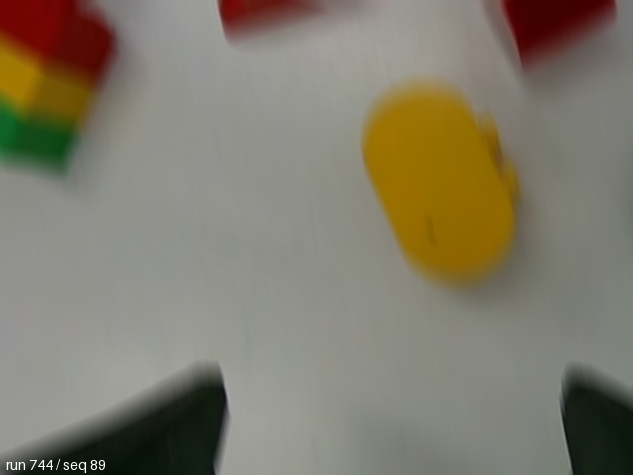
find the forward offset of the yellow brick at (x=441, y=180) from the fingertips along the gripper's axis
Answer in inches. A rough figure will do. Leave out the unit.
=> 3
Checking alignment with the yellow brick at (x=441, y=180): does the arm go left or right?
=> right
